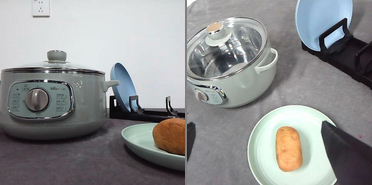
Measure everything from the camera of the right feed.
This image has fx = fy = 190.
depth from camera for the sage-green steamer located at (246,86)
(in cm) Roughly 46.1 cm.
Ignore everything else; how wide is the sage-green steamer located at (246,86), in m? Roughly 0.219 m.
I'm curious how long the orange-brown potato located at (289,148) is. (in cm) Roughly 8.5 cm.
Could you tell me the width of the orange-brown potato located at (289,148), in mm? Roughly 49 mm.
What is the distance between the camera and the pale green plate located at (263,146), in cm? Roughly 44.1 cm.
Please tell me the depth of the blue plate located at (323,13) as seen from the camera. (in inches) Roughly 22.1 in.
